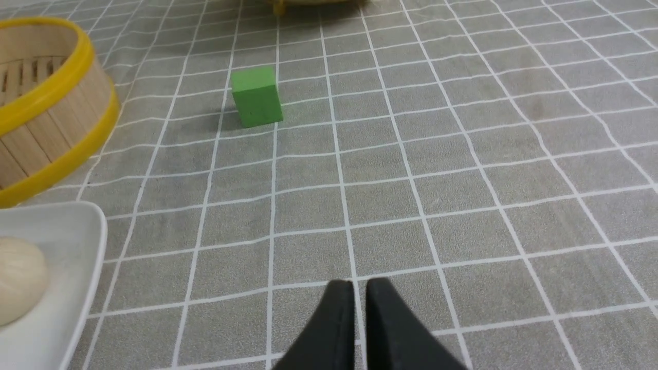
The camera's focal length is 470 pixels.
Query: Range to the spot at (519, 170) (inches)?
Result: Approximately 12.8 inches
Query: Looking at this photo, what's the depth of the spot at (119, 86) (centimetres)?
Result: Approximately 47.7 centimetres
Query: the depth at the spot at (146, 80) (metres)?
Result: Approximately 0.478 metres
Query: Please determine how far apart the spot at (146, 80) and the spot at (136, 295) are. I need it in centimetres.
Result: Approximately 27.6 centimetres
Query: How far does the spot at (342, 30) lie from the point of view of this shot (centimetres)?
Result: Approximately 52.7 centimetres
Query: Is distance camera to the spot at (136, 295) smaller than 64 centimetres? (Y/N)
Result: Y
